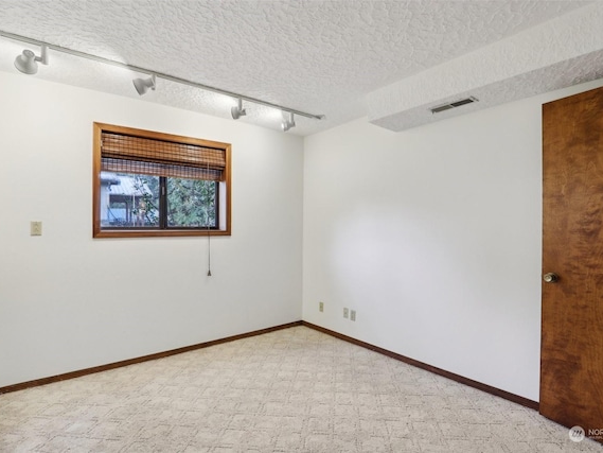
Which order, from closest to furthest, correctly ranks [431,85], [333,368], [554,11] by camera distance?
[554,11] < [431,85] < [333,368]

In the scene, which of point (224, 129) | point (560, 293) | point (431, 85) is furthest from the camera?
point (224, 129)

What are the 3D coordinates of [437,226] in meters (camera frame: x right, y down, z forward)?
(1.18, 0.00, 2.93)

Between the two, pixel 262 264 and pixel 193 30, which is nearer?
pixel 193 30

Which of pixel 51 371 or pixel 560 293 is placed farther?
pixel 51 371

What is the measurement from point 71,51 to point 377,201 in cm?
272

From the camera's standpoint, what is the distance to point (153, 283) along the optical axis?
3.24 m

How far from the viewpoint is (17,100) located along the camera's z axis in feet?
8.55

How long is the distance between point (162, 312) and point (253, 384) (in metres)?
1.18

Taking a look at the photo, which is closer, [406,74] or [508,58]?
[508,58]

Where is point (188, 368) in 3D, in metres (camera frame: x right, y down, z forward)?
(-1.00, 1.25, 3.03)

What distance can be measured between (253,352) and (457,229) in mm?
2230

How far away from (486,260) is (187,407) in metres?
2.44

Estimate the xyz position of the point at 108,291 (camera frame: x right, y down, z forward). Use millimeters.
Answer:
(-1671, 561, 2998)

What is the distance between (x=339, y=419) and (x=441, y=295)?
1341mm

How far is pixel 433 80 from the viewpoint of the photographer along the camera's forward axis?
2473 mm

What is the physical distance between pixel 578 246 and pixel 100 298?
3555 millimetres

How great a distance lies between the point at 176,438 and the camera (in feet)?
6.68

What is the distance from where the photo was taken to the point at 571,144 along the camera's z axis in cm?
207

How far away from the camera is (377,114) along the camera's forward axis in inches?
113

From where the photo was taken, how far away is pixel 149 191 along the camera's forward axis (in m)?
3.38

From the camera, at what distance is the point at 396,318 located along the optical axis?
3.26 meters

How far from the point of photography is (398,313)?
10.6ft
